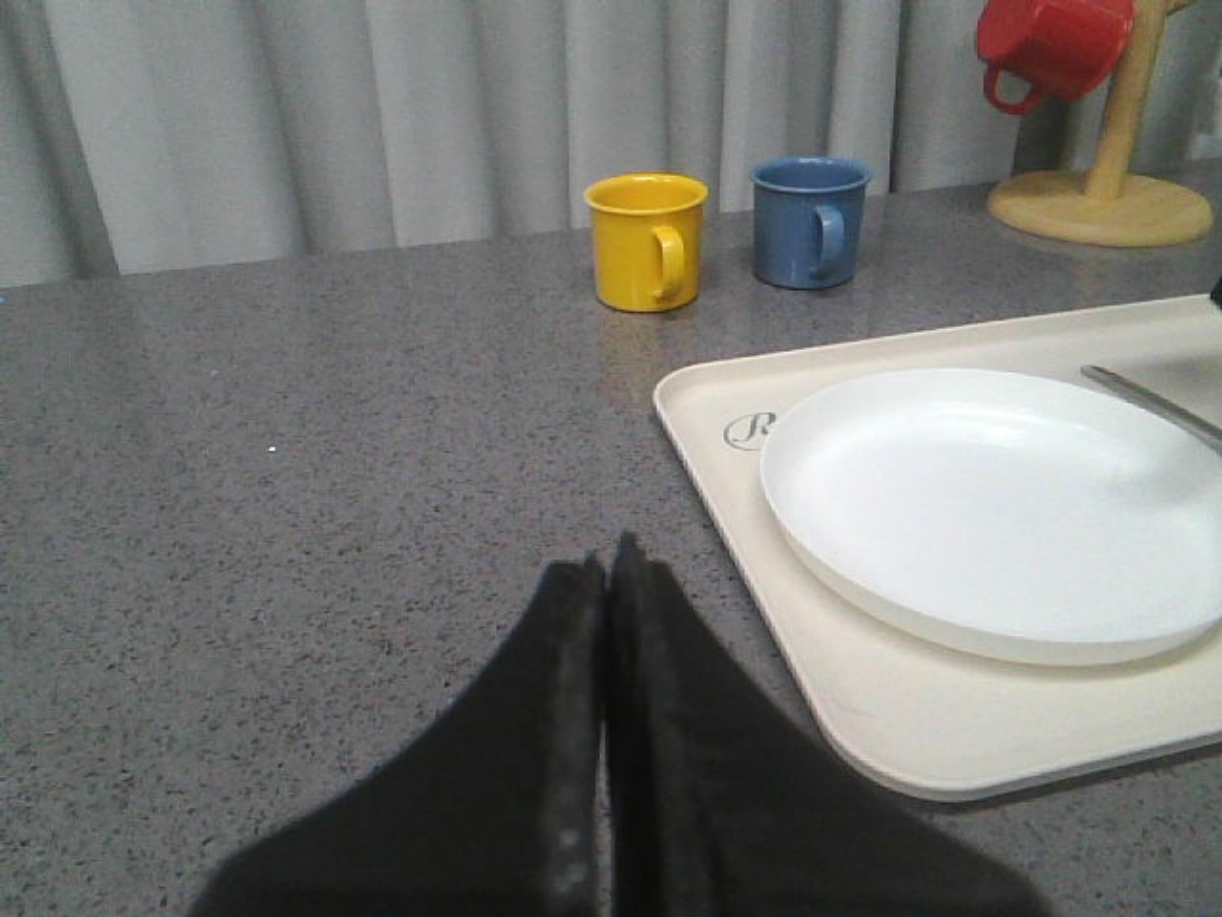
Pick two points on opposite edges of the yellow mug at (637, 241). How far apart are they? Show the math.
Actual span ~ 6.5 cm
Edges: (594, 241), (699, 241)
Apparent span = 699 - 594 = 105 px
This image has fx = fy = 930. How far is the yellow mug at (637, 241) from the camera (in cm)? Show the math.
Distance = focal length * actual span / apparent span = 930 * 6.5 / 105 = 57.6 cm
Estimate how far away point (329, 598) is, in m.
0.36
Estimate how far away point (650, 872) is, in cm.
7.2
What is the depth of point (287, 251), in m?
0.70
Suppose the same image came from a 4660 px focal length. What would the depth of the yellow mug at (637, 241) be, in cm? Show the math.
Distance = focal length * actual span / apparent span = 4660 * 6.5 / 105 = 288.5 cm
